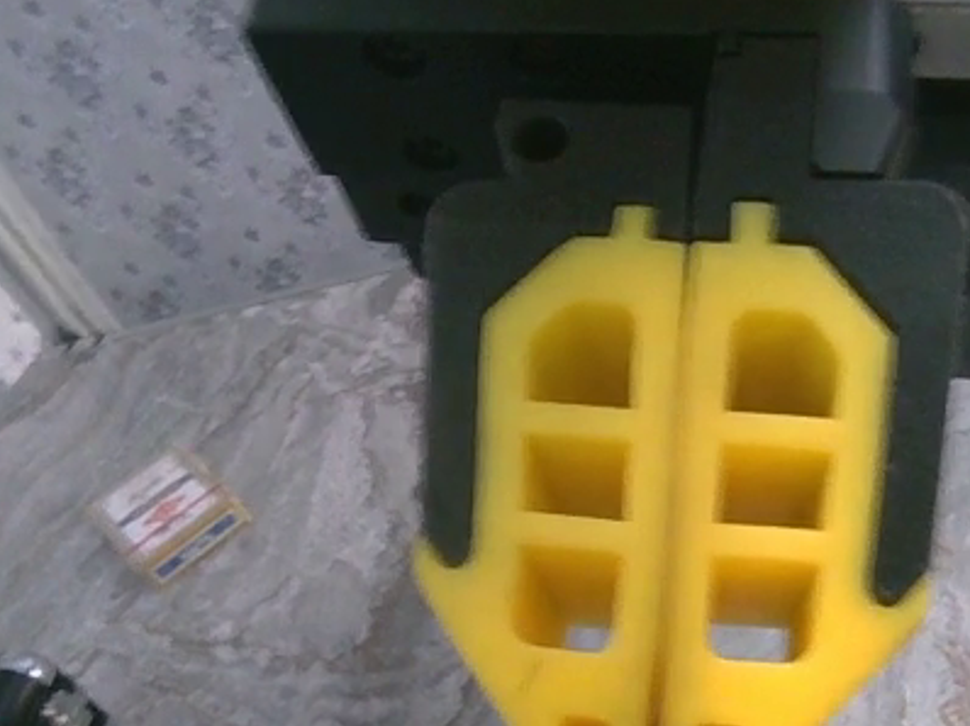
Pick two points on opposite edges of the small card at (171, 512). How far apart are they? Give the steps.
Physical span ~ 6.1 cm
Edge pixels: (118, 552), (217, 480)
Span in pixels = sqrt((217 - 118)**2 + (552 - 480)**2) = 122 px
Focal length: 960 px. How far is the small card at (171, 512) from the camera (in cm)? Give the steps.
Depth = focal length * physical span / span in pixels = 960 * 6.1 / 122 = 48.0 cm
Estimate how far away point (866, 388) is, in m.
0.091
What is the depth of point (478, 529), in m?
0.094
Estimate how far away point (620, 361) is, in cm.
10.1
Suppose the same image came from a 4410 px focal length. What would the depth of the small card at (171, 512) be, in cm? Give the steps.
Depth = focal length * physical span / span in pixels = 4410 * 6.1 / 122 = 220.5 cm
